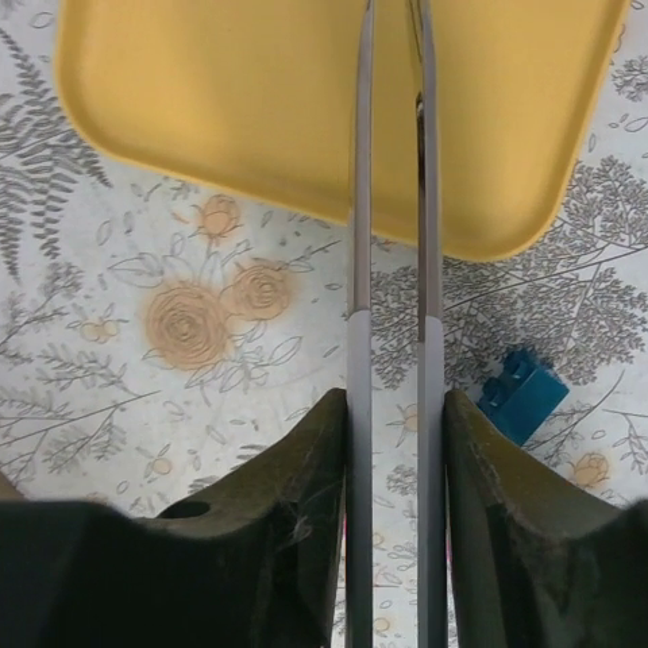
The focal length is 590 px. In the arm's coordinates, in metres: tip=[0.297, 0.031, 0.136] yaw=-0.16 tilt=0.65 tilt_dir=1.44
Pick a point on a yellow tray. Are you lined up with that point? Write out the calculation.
Yellow tray: at (208, 84)
Going straight down, the gripper lands at: (404, 306)
Gap right in the picture ≈ -0.084 m
Gap up in the picture ≈ 0.099 m
Picture right, in the arm's axes = (cos(yaw), sin(yaw)) = (cos(-0.16), sin(-0.16)) = (0.987, -0.159)
Picture up, in the arm's axes = (-sin(yaw), cos(yaw)) = (0.159, 0.987)
Move = gap right * picture right + gap up * picture up = -0.084 * (0.987, -0.159) + 0.099 * (0.159, 0.987) = (-0.067, 0.111) m
Target = tip + move = (0.297, 0.031) + (-0.067, 0.111) = (0.230, 0.142) m
Distance to move = sqrt((-0.067)^2 + 0.111^2) = 0.130 m
Lined up (within 0.02 m)? 0.130 >= 0.02, so no
